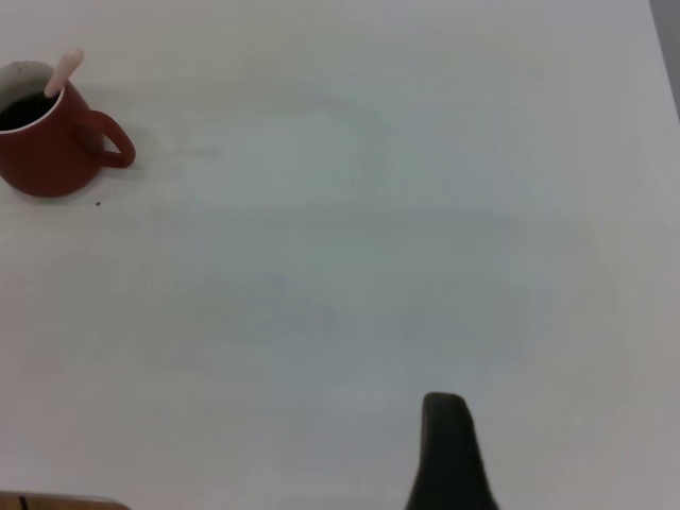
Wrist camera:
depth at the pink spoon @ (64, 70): 53.2 cm
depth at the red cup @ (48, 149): 54.1 cm
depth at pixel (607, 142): 61.0 cm
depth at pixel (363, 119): 62.6 cm
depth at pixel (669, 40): 67.8 cm
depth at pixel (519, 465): 47.2 cm
